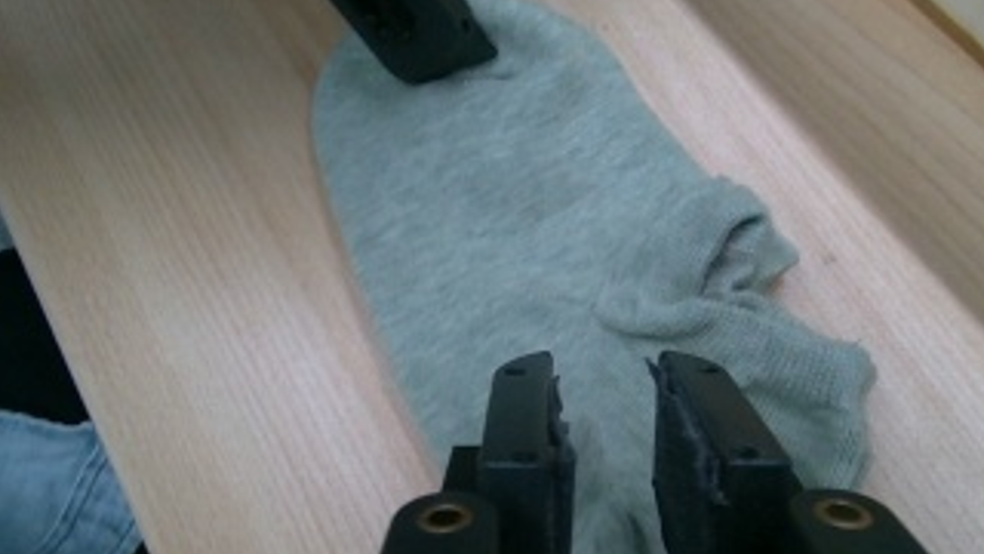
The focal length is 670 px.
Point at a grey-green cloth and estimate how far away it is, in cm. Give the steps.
Pixel: (542, 232)
Edge pixels: (421, 423), (708, 177)
Size in the image = sqrt((708 - 421)^2 + (423 - 177)^2) = 378 px
True size ≈ 8.3 cm
Depth = focal length * true size / size in the image = 670 * 8.3 / 378 = 14.7 cm
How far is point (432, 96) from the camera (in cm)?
16.1
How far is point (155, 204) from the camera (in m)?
0.17
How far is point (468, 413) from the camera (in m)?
0.14
